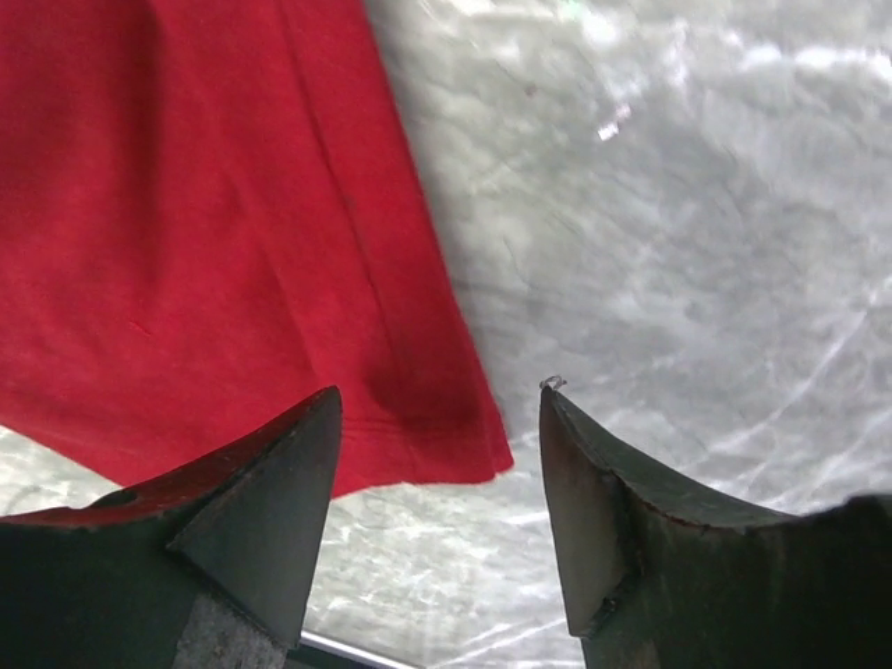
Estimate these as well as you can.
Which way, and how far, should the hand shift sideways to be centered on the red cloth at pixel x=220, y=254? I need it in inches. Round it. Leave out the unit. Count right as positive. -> -2
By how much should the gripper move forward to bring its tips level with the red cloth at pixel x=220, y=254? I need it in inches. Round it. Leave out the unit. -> 1
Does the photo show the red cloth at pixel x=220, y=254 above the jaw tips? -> yes
